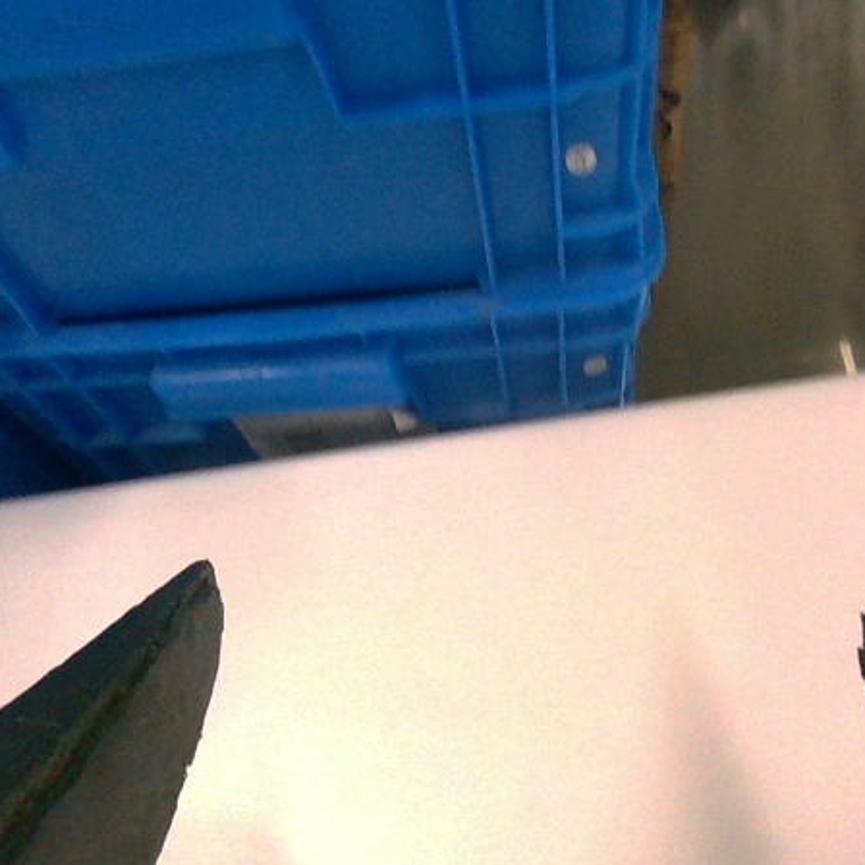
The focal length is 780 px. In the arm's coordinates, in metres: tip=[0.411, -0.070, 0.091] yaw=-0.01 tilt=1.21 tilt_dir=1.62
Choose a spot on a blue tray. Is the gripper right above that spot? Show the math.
Blue tray: pixel (267, 153)
Where the gripper would land: (584, 854)
Offset right in the picture ≈ -0.084 m
Offset up in the picture ≈ 0.177 m
Picture right, in the arm's axes = (cos(yaw), sin(yaw)) = (cos(-0.01), sin(-0.01)) = (1.000, -0.010)
Picture up, in the arm's axes = (-sin(yaw), cos(yaw)) = (0.010, 1.000)
Move = offset right · picture right + offset up · picture up = -0.084 · (1.000, -0.010) + 0.177 · (0.010, 1.000) = (-0.082, 0.178) m
Goal = tip + move = (0.411, -0.070) + (-0.082, 0.178) = (0.329, 0.108) m
Length of the move = √((-0.082)² + 0.178²) = 0.196 m
Lined up (within 0.02 m)? 0.196 ≥ 0.02, so no
